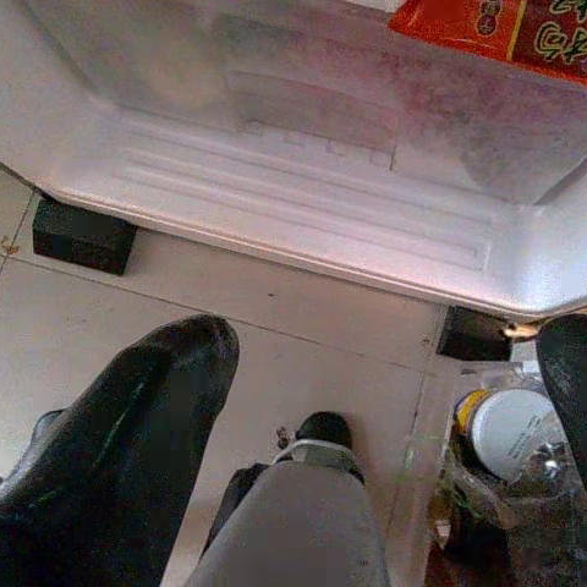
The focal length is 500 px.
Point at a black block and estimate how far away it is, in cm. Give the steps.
Location: (72, 235)
Endpoints: (33, 223), (130, 251)
Apparent size = sqrt((130 - 33)**2 + (251 - 223)**2) = 101 px
Physical size ~ 11.7 cm
Depth = focal length * physical size / apparent size = 500 * 11.7 / 101 = 57.9 cm
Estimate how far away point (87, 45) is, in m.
0.458
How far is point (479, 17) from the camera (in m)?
0.256
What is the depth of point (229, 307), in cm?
62.5
